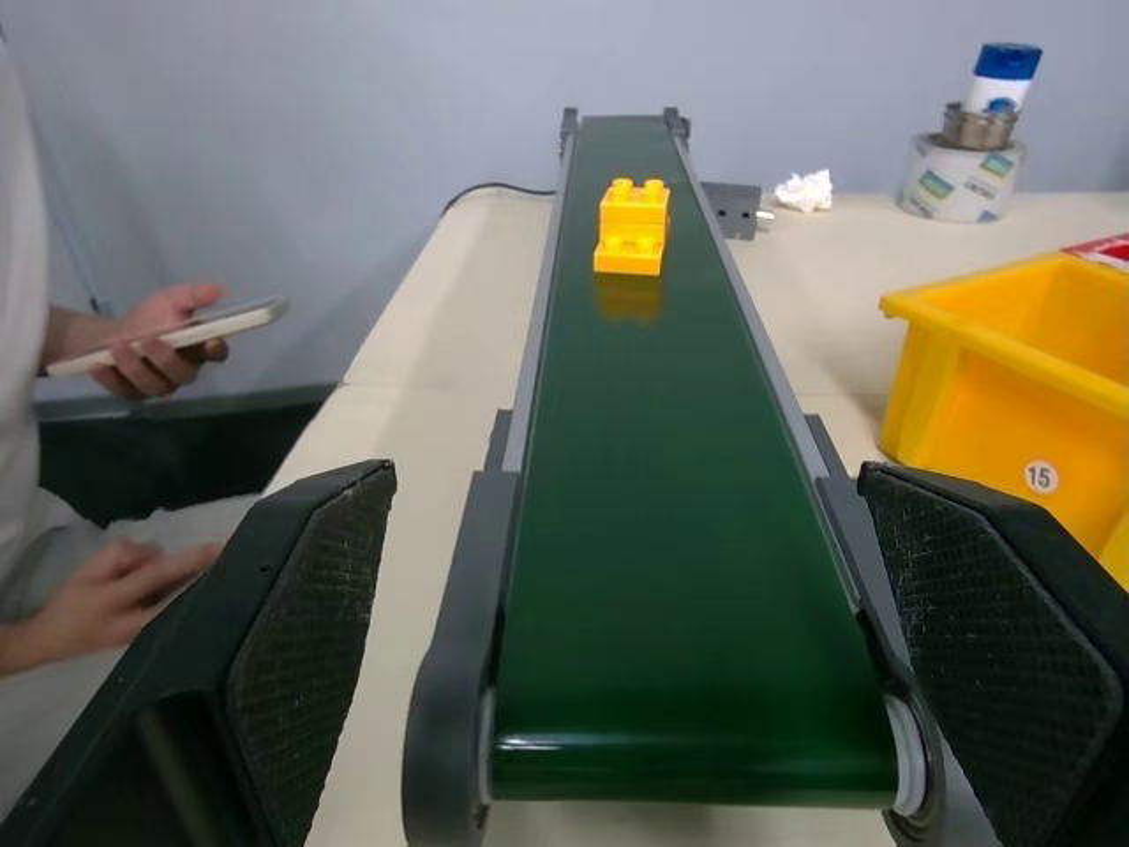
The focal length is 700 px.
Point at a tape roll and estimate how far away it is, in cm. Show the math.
Pixel: (962, 186)
Edges: (958, 222), (964, 150)
Size in the image = √((964 - 958)² + (222 - 150)²) = 72 px
Real size ≈ 6.0 cm
Distance from the camera = focal length × real size / size in the image = 700 × 6.0 / 72 = 58.3 cm
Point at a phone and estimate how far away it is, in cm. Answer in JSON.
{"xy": [209, 325], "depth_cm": 59.8}
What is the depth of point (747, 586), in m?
0.153
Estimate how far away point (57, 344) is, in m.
0.614
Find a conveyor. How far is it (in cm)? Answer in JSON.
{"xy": [683, 618], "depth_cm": 14.6}
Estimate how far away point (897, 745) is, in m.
0.121
